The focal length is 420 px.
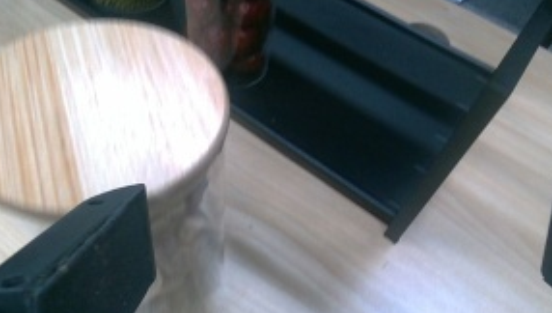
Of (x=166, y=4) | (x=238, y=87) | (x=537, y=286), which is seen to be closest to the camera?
(x=537, y=286)

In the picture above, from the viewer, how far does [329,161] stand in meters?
0.280

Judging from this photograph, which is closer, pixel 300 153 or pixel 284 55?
pixel 300 153

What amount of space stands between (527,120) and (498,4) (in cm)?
178.5

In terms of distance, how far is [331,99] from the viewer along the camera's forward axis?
0.325 metres

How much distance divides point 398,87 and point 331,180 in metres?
0.123

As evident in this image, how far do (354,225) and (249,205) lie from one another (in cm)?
6.5

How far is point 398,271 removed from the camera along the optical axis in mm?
238

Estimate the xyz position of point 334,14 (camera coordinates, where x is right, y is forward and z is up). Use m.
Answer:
(0.057, 0.402, 0.135)

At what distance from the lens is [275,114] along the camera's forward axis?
309 mm

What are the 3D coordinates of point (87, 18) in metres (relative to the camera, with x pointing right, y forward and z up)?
(-0.163, 0.382, 0.120)

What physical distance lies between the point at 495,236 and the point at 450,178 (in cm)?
4.9

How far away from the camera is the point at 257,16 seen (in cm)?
30.0

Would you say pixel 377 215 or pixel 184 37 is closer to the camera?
pixel 377 215

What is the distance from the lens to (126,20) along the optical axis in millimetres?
381

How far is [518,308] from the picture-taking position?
9.14 inches

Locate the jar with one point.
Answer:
(93,130)

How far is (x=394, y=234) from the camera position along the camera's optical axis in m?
0.247
